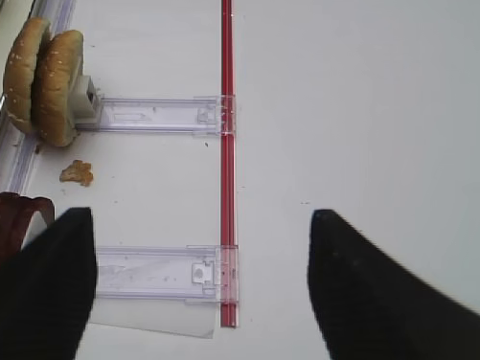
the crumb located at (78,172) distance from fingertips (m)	0.270
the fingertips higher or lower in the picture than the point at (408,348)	higher
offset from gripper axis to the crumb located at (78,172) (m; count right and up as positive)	-0.097, -0.104
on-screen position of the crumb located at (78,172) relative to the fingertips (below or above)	above
